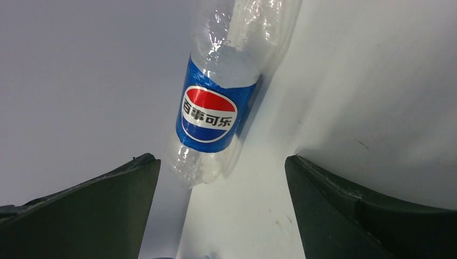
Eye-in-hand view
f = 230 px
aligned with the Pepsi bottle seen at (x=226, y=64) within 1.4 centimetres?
No.
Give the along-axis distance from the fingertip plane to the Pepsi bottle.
5.4 centimetres.
